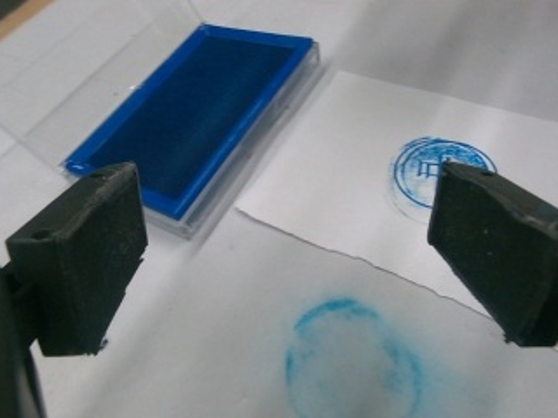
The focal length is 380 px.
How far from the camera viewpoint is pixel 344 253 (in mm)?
155

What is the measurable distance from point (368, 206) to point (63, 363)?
0.143 meters

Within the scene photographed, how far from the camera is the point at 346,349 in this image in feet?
0.441

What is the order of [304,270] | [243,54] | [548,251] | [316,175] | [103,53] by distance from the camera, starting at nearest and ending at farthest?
[548,251] < [304,270] < [316,175] < [243,54] < [103,53]

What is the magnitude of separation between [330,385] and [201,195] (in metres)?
0.095

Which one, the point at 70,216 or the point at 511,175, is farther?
the point at 511,175

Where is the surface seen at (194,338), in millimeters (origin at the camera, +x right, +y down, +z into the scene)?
(-33, 51, 146)

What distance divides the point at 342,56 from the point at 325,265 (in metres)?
0.139

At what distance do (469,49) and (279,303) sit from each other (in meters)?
0.177

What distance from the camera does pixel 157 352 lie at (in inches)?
5.73

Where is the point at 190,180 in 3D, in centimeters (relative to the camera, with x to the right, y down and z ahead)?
(-4.1, -1.3, 17.5)

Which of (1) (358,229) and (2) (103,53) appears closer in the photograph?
(1) (358,229)

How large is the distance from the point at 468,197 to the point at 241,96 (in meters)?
0.147

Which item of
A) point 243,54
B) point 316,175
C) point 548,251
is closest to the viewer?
point 548,251

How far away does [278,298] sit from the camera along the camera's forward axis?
5.90 inches

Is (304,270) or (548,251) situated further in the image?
(304,270)

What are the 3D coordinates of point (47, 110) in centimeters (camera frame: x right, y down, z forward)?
(-16.2, -6.9, 25.8)

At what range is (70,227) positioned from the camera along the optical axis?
6.9cm

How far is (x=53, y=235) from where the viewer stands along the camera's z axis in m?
0.066

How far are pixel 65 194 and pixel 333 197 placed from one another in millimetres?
115

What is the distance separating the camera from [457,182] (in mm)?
88

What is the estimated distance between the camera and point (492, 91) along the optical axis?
19.1cm

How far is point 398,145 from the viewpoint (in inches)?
7.19
